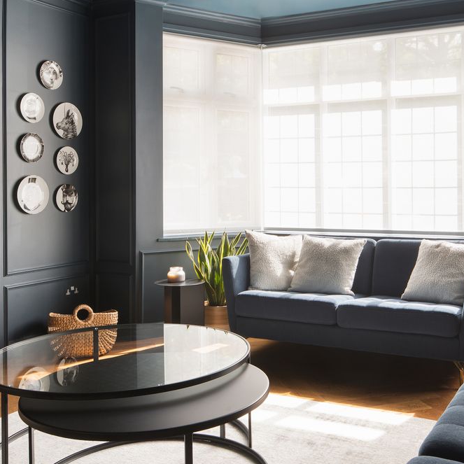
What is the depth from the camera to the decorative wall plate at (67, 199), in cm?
462.1
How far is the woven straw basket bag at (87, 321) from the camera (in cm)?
261.1
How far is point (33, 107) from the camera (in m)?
4.33
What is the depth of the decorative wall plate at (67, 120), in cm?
460.9
